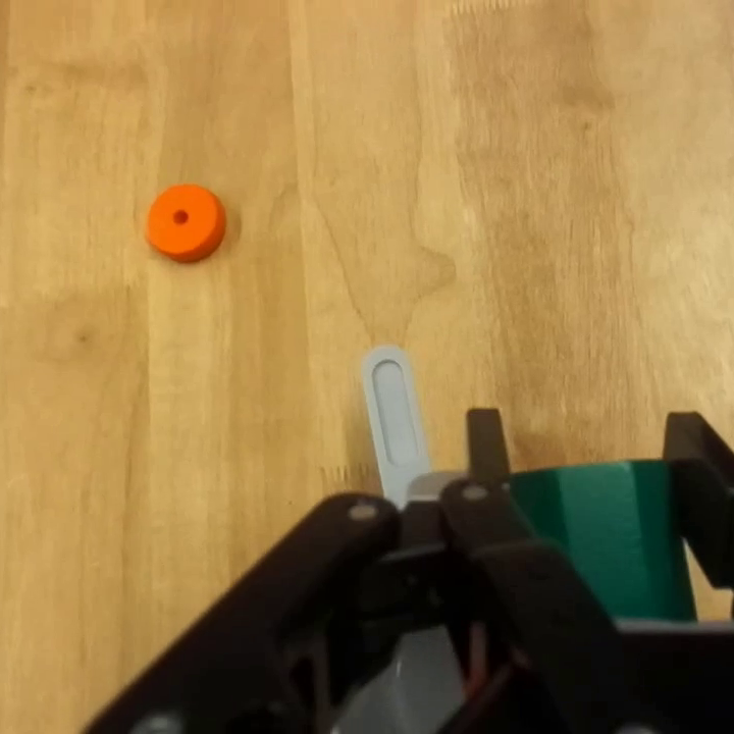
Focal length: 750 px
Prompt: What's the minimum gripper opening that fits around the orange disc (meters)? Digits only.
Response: 0.039

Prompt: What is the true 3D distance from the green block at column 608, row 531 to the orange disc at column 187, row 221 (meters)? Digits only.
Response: 0.279

